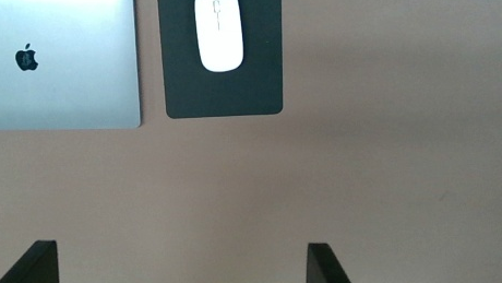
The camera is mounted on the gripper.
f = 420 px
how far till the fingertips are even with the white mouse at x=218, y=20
About 39.0 centimetres
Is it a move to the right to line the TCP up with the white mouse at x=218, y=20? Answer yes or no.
Yes
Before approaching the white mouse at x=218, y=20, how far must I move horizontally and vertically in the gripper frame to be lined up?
2.3 centimetres to the right; 13.6 centimetres up
